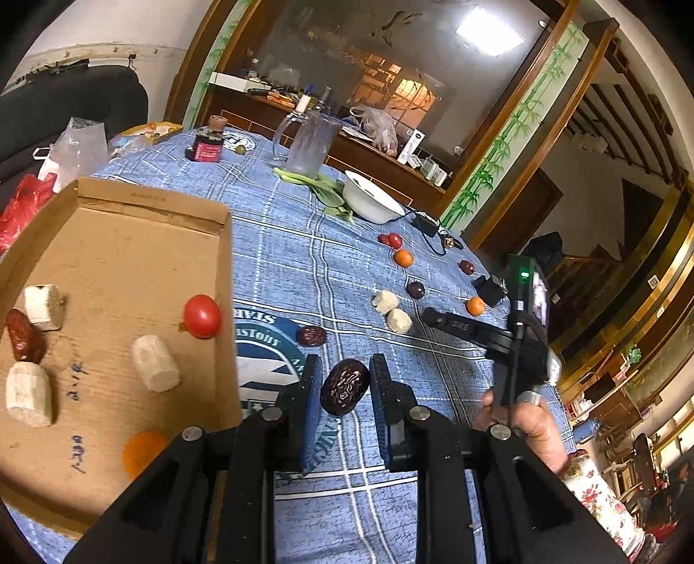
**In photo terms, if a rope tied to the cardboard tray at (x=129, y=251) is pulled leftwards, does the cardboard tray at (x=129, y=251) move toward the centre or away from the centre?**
away from the centre

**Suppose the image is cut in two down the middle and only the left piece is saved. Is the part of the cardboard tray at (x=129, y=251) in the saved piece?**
yes

